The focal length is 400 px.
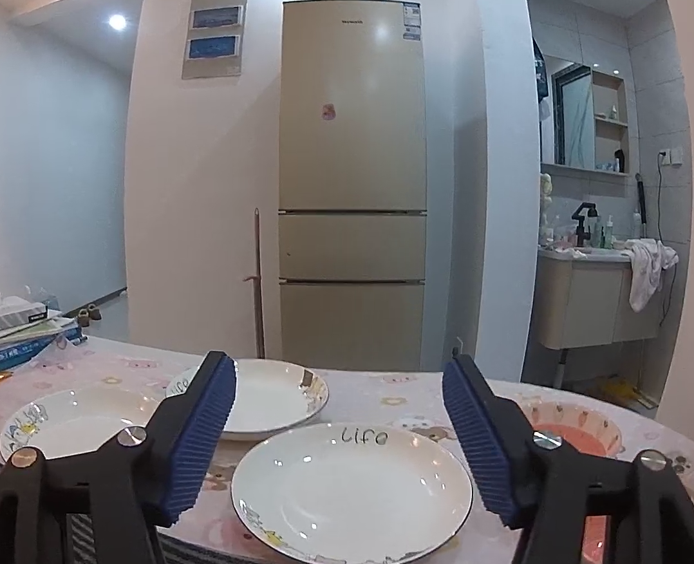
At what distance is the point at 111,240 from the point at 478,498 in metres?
3.99

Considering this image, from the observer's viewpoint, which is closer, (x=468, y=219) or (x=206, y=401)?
(x=206, y=401)

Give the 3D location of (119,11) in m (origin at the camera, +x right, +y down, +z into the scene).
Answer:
(-1.577, -1.853, 1.923)

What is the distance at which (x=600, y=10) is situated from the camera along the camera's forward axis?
162.2 centimetres

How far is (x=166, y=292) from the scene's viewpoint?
74.19 inches

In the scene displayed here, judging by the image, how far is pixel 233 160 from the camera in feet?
5.83

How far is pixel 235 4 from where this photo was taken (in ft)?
5.29

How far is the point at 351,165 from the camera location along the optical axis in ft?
4.31

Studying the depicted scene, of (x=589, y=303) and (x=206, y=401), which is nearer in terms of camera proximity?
(x=206, y=401)

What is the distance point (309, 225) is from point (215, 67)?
106.3 centimetres

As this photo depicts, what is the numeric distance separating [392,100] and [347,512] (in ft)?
4.23

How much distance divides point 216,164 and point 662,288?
227.4 cm

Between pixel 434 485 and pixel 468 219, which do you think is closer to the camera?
pixel 434 485

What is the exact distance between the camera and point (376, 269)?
1.38 m

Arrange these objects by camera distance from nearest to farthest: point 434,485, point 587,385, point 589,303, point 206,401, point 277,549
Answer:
point 206,401
point 277,549
point 434,485
point 589,303
point 587,385

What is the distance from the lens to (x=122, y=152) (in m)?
3.43

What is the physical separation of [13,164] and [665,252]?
3.92 meters

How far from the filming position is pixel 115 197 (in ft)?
11.14

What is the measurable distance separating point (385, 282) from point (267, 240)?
568 mm

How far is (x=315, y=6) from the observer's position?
119.2cm

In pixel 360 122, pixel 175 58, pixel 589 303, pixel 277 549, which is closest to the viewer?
pixel 277 549

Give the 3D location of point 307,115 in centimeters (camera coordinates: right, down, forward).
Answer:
(-13.5, -57.4, 128.0)

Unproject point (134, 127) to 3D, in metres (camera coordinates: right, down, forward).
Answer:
(-1.103, -0.791, 1.730)
